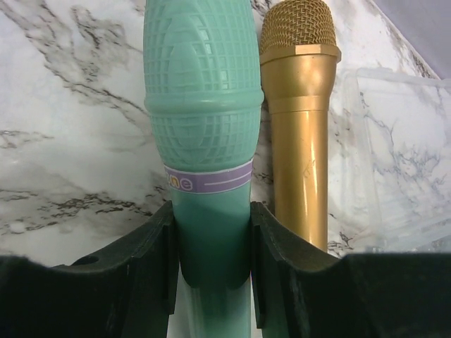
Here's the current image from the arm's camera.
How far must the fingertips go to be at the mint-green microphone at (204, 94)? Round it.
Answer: approx. 0.08m
